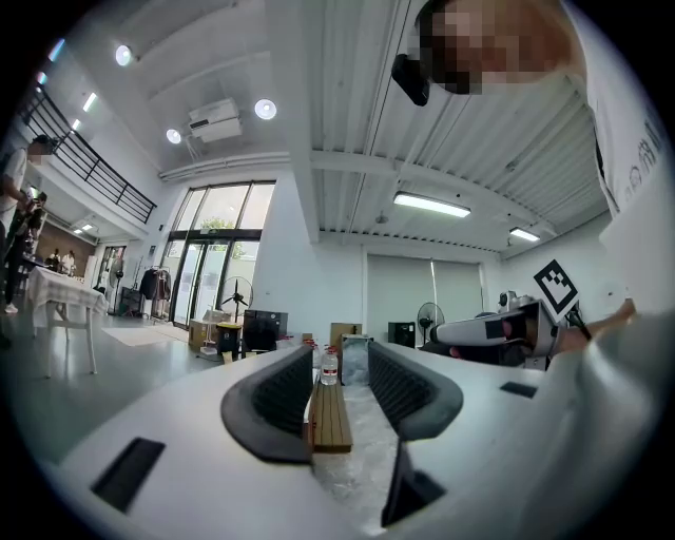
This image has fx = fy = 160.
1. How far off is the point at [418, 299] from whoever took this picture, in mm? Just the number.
3354
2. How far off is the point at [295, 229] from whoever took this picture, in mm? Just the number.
3425
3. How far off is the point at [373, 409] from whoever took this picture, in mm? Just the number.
1532
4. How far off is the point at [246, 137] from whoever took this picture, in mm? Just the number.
3515
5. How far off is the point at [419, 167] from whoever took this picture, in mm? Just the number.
1561
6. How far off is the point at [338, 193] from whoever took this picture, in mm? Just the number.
2252
